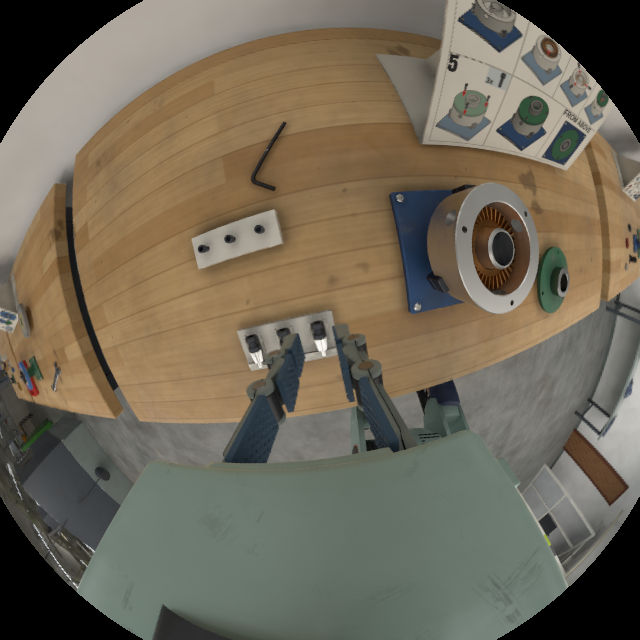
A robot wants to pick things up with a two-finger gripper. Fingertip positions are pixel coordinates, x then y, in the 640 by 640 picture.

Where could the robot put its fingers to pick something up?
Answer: [[231, 216], [243, 264]]

